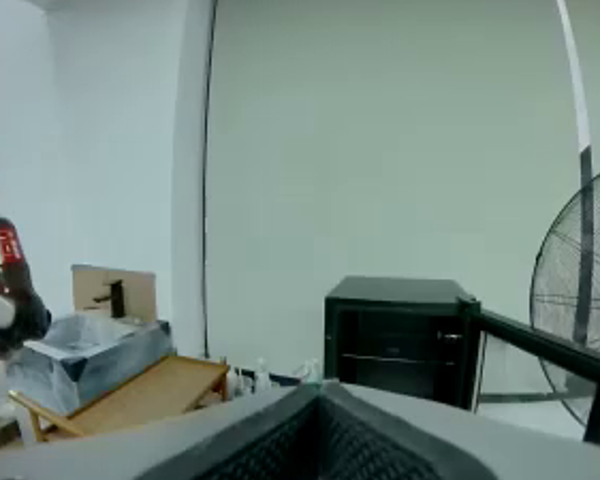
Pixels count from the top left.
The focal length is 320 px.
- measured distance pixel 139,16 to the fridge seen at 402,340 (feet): 6.4
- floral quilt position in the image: Can't see any floral quilt
